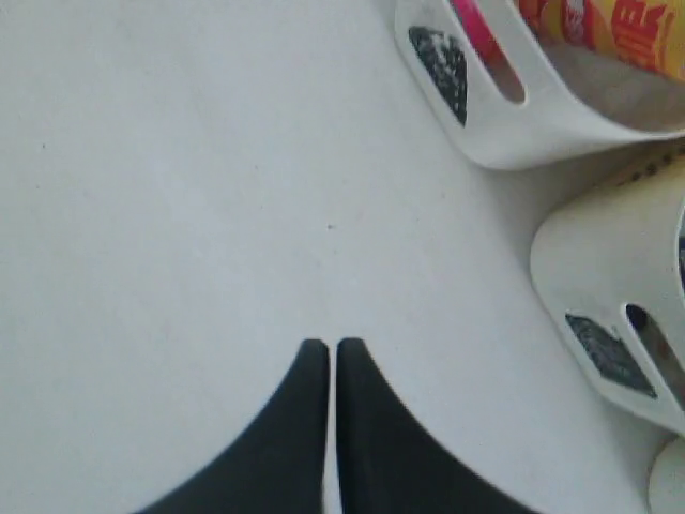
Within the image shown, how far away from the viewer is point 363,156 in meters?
0.360

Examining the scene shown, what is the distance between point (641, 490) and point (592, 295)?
0.574 feet

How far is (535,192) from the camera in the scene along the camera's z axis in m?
0.379

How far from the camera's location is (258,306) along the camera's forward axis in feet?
1.119

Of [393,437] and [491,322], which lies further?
[491,322]

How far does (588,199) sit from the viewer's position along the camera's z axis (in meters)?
0.341

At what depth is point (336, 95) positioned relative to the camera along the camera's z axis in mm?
361

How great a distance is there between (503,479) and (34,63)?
405 millimetres

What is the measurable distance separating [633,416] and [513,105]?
9.88 inches

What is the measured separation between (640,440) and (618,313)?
0.491 ft

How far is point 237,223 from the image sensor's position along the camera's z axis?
343 mm

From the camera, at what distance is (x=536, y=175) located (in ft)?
1.247

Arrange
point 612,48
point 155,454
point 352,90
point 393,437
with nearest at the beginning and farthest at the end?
point 393,437, point 612,48, point 155,454, point 352,90

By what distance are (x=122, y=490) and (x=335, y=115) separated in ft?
0.888

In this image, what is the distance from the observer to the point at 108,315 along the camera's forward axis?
326 millimetres

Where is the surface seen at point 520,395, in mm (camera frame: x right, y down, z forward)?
(124, 110, 365)

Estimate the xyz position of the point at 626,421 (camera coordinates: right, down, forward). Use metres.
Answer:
(0.202, 0.132, 0.376)

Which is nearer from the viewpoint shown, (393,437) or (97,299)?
(393,437)

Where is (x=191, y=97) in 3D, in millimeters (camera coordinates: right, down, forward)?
(-98, -89, 345)

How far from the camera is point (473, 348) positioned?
0.362 meters

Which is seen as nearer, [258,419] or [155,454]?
[258,419]

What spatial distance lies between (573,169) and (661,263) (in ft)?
0.505

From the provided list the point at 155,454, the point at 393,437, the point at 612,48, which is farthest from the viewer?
the point at 155,454
